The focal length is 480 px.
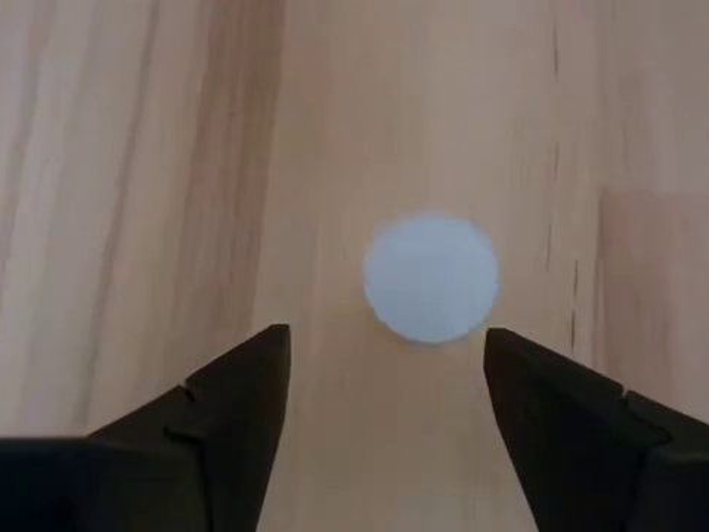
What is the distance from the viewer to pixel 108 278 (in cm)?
15.3

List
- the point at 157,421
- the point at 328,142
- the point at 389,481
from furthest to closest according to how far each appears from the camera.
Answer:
the point at 328,142
the point at 389,481
the point at 157,421

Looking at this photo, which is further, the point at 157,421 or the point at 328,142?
the point at 328,142

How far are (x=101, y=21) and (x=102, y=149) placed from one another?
5.0 centimetres

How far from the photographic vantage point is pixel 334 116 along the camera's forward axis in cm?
16.2

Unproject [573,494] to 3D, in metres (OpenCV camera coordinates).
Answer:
(0.034, 0.035, 0.073)

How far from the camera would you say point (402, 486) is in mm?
138

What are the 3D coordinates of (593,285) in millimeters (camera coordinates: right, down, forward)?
(74, 6, 148)

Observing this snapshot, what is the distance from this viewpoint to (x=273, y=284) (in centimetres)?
15.1

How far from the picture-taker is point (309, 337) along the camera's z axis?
14.7 centimetres

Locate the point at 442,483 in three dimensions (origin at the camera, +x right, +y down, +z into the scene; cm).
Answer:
(2.6, 6.3, 13.8)

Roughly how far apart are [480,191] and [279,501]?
11.3 cm

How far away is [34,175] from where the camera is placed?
161 mm

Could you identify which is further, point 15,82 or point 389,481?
point 15,82

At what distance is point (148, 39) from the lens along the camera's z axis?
170 mm

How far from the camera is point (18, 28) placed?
172mm

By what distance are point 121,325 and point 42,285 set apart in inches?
1.20

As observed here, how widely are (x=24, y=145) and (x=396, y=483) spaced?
16.5 cm

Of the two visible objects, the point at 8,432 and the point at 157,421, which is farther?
the point at 8,432

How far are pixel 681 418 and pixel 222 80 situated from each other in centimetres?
16.0

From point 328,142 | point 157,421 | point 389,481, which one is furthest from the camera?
point 328,142

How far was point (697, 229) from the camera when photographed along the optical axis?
0.151 metres

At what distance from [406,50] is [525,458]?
0.445 ft
